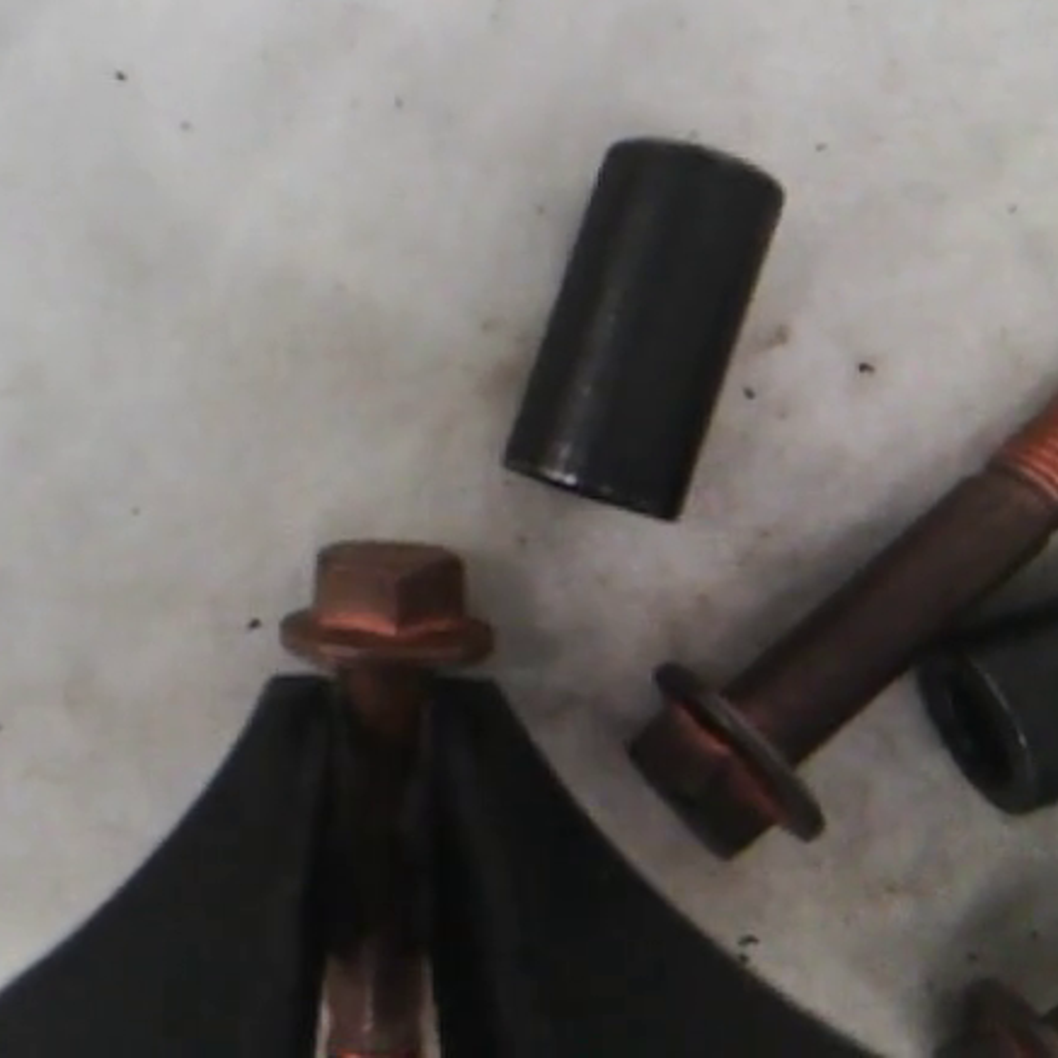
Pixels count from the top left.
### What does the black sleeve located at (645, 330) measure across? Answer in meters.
About 0.019 metres.

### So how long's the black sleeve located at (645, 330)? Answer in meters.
About 0.038 metres.

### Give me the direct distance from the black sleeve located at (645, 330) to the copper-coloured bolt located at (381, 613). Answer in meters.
About 0.040 metres.

